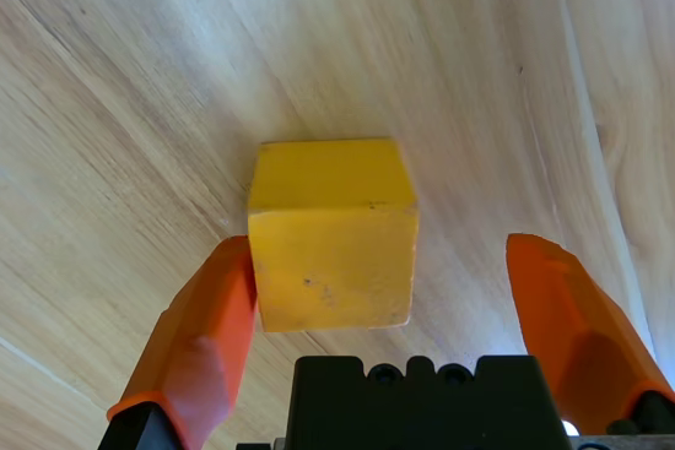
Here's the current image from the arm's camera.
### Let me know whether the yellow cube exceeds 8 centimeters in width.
no

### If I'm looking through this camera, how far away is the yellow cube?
11.2 centimeters

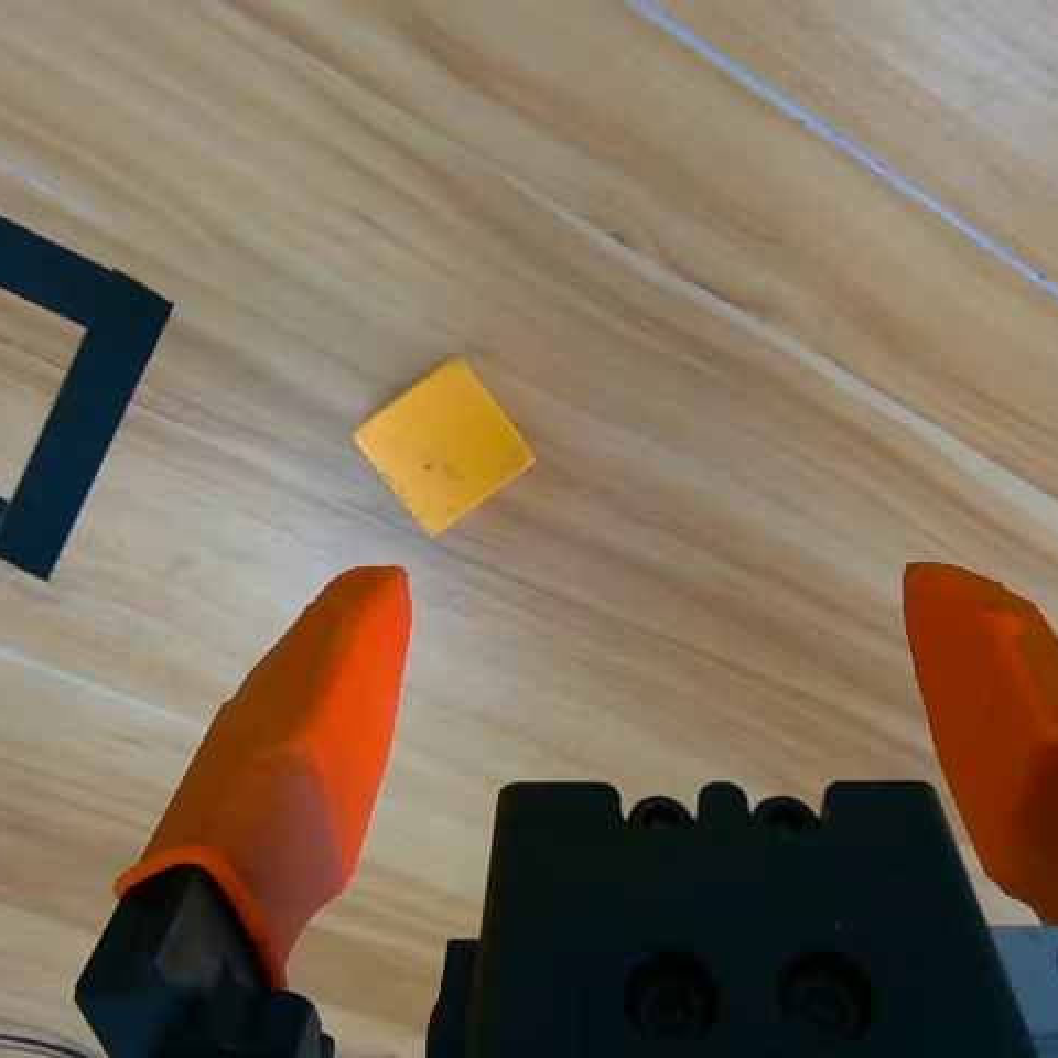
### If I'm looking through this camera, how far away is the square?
27.5 centimeters

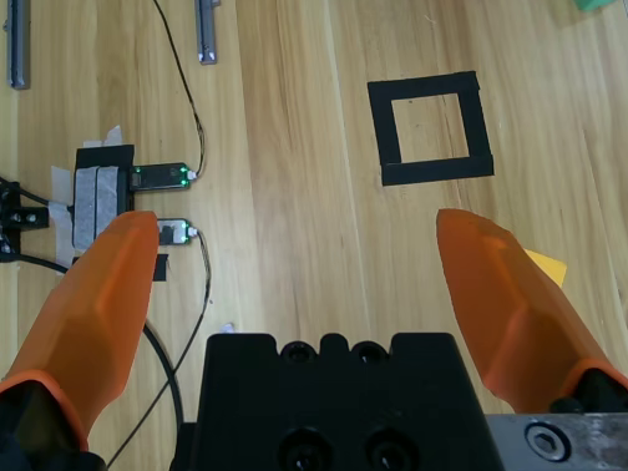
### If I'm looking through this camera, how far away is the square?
46.2 centimeters

